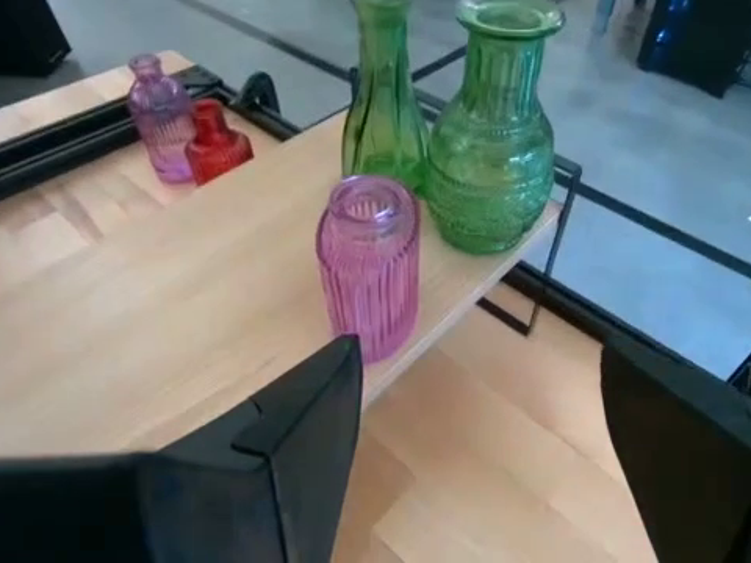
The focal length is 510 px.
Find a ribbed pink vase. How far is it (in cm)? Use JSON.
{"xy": [370, 224], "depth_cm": 21.4}
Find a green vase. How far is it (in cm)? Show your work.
Pixel: (490, 154)
Opposite edges: (436, 122), (552, 129)
Span in pixels = sqrt((552 - 436)^2 + (129 - 122)^2) = 116 px
Real span: about 6.0 cm
Depth = focal length * real span / span in pixels = 510 * 6.0 / 116 = 26.4 cm
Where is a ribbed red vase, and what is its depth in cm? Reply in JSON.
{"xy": [219, 149], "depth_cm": 46.3}
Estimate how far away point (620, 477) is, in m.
0.37
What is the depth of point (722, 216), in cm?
184.5
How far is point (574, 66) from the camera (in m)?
2.62
